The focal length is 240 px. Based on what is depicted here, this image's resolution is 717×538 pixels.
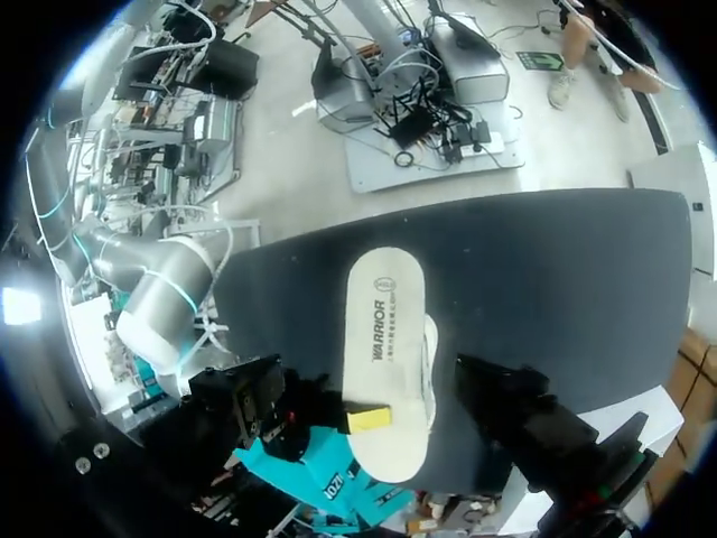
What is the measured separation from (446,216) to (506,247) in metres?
0.098

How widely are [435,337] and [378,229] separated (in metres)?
0.191

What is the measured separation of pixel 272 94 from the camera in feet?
4.667

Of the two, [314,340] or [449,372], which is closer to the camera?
[449,372]

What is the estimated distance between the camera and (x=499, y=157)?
2.490ft

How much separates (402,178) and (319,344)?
2.737ft

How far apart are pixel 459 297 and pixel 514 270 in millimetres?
90

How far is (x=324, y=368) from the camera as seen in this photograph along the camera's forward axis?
17.73 inches

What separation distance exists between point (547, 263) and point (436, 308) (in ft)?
0.591

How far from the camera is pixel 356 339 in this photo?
0.203 metres

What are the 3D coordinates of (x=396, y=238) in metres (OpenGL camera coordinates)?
(0.058, 0.045, -0.358)

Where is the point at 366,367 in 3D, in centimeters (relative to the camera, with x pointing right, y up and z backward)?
(0.8, -8.7, -19.6)

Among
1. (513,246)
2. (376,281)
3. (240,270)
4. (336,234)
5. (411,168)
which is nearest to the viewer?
(376,281)

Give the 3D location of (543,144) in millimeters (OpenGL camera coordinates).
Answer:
(840, 559, -711)

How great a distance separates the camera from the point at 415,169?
3.201 ft

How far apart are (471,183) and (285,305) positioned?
2.899 ft

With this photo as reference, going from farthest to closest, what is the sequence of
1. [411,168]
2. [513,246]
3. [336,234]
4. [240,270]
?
[411,168], [240,270], [336,234], [513,246]

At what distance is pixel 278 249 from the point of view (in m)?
0.484

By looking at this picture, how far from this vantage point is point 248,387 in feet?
0.226

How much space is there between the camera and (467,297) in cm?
31.2

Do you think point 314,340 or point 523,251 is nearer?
point 523,251

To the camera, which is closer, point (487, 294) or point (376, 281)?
point (376, 281)

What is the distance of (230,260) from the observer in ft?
1.983
